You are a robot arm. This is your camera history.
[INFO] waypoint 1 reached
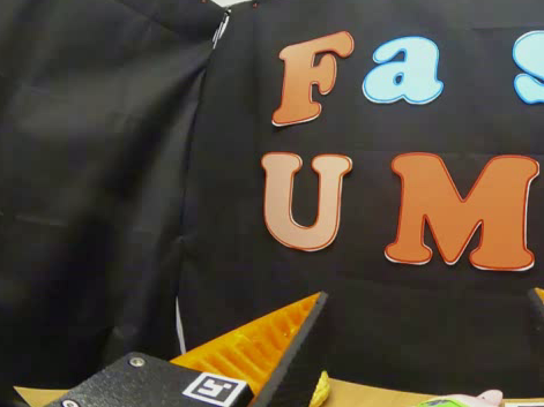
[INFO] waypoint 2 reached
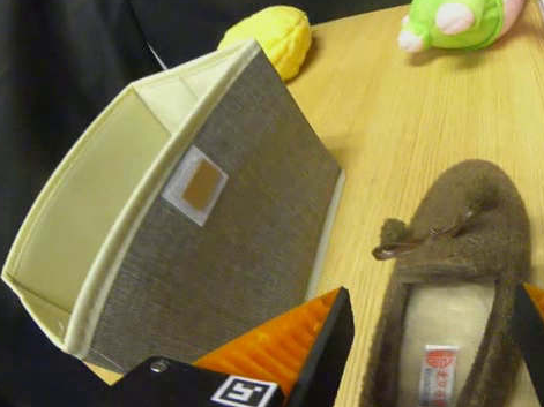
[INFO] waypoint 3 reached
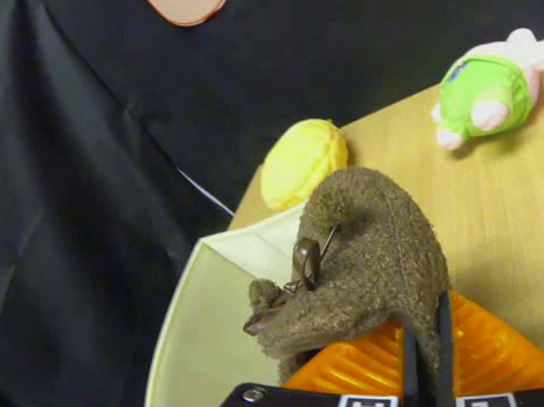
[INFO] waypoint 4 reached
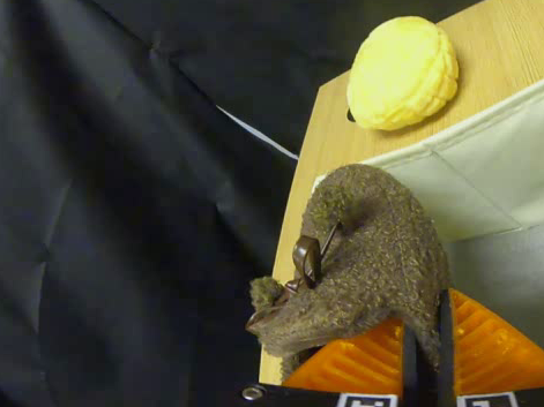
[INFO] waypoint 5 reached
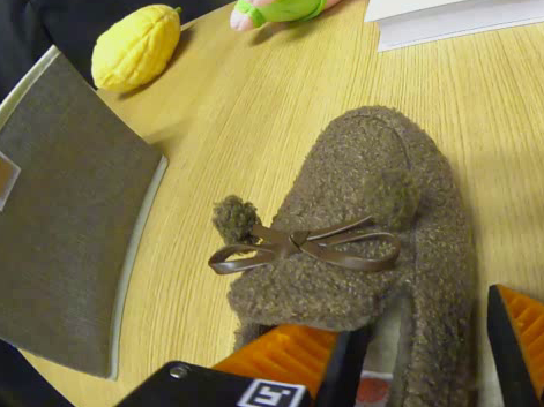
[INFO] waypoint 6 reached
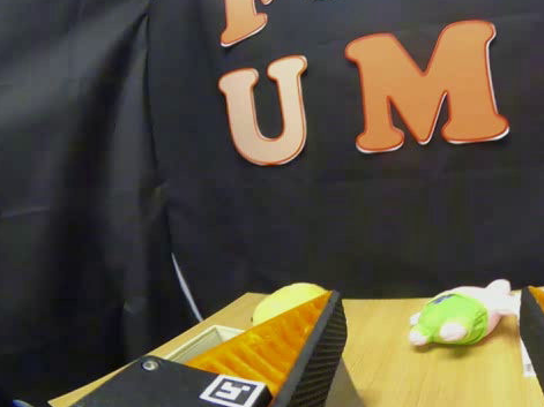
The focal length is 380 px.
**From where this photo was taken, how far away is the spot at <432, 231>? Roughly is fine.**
That's 0.8 meters.

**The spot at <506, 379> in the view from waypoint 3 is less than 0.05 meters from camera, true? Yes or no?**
No.

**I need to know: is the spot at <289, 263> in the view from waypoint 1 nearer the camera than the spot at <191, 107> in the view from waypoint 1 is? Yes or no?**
Yes.

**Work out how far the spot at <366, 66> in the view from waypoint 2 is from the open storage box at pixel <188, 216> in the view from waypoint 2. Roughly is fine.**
Just about 0.4 meters.

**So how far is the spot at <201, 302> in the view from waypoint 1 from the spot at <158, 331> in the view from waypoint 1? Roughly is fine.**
Around 0.2 meters.

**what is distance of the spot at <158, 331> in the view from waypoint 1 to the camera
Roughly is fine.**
Looks like 1.2 meters.

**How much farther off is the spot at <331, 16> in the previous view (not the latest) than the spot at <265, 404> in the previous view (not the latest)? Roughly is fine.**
That's about 0.3 meters.

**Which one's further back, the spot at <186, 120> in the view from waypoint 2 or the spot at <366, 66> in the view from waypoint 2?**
The spot at <366, 66> in the view from waypoint 2, by depth.

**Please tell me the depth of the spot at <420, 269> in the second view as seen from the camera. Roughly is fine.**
It's 0.2 meters away.

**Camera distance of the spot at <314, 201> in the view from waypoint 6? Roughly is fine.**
1.0 meters, roughly.

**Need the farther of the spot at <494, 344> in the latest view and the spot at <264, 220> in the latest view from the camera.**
It's the spot at <264, 220> in the latest view.

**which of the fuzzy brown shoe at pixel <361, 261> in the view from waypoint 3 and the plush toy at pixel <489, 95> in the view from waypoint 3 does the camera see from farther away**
The more distant is the plush toy.

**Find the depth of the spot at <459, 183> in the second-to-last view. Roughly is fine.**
The spot at <459, 183> in the second-to-last view sits about 0.2 meters away.

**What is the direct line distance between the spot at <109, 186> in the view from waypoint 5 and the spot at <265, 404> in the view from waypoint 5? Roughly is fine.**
They're about 0.3 meters apart.

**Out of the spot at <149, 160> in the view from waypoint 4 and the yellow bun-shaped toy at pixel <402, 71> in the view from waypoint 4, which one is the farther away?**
I'd go with the spot at <149, 160> in the view from waypoint 4.

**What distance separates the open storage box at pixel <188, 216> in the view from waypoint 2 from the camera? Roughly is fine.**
Its depth is about 0.2 meters.

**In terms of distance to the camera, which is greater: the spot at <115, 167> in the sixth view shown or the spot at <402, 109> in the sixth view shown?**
The spot at <115, 167> in the sixth view shown is deeper.

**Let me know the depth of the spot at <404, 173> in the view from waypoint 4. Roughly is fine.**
Roughly 0.2 meters from the viewpoint.

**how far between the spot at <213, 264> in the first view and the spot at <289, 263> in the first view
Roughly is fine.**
Estimated: 0.3 meters.

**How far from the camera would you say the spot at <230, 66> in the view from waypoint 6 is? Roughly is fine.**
I'd estimate 1.1 meters.

